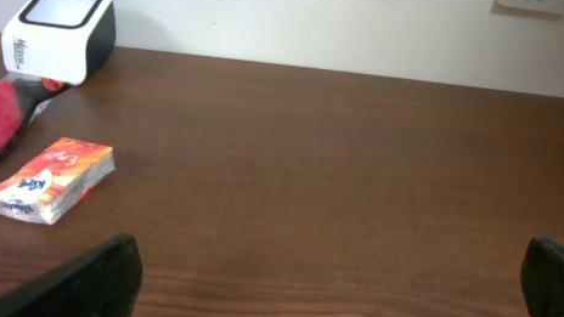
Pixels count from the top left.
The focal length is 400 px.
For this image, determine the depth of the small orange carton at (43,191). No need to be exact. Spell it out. two hundred eighty-five millimetres
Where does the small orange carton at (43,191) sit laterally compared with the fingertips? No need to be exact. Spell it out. left: two hundred ten millimetres
